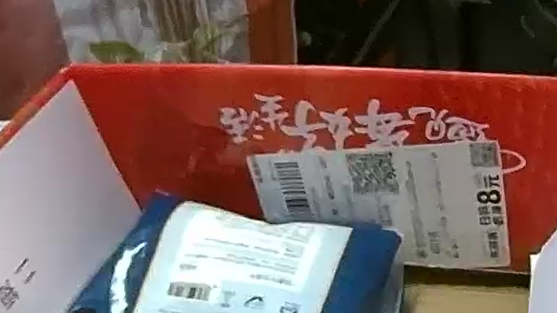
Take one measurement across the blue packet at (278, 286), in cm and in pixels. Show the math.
Actual span ≈ 14.8 cm
Edges: (106, 259), (399, 305)
Span in pixels = √((399 - 106)² + (305 - 259)²) = 297 px
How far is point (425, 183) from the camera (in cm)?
34.1
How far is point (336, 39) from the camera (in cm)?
113.9
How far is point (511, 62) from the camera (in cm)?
103.6
